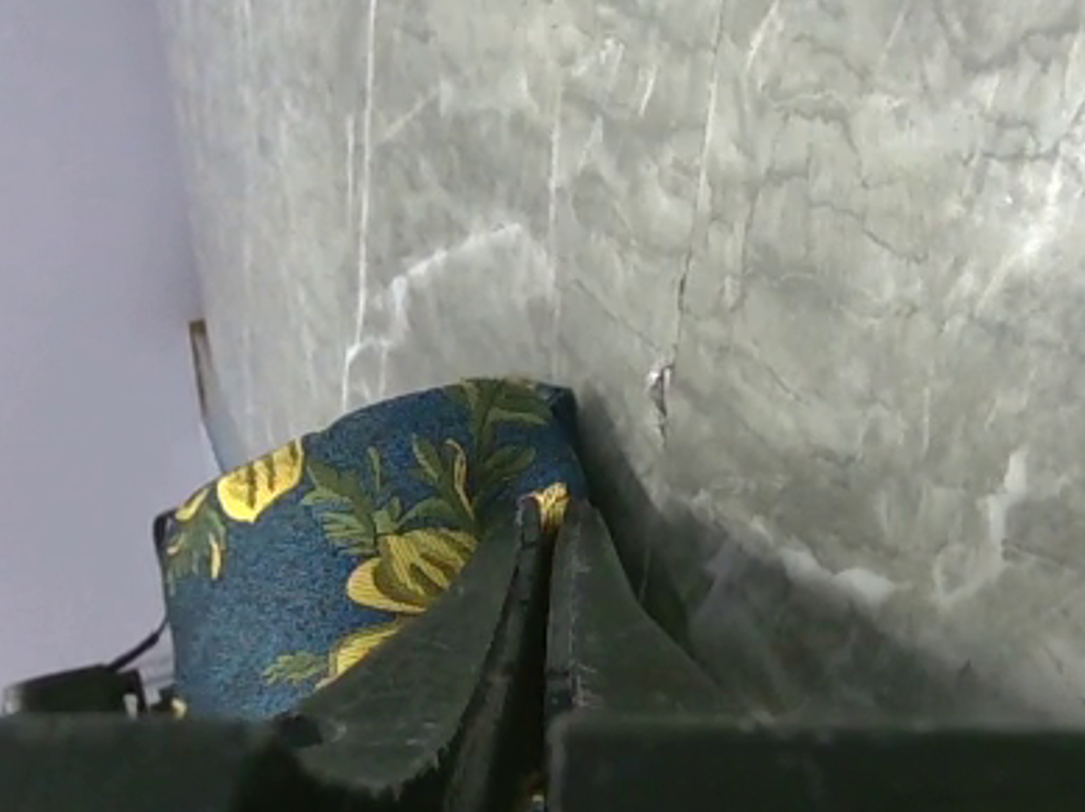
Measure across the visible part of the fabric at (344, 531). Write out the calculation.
True span ≈ 6.9 cm
Opposite edges: (174, 643), (562, 390)
Span in pixels = √((562 - 174)² + (643 - 390)²) = 463 px
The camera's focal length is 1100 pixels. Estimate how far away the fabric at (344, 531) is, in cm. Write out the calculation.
Depth = focal length × true span / span in pixels = 1100 × 6.9 / 463 = 16.4 cm
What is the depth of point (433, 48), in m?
0.195
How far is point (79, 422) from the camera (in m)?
0.716
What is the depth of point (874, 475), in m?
0.107
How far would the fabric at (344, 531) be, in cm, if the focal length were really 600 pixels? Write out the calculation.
Depth = focal length × true span / span in pixels = 600 × 6.9 / 463 = 8.9 cm
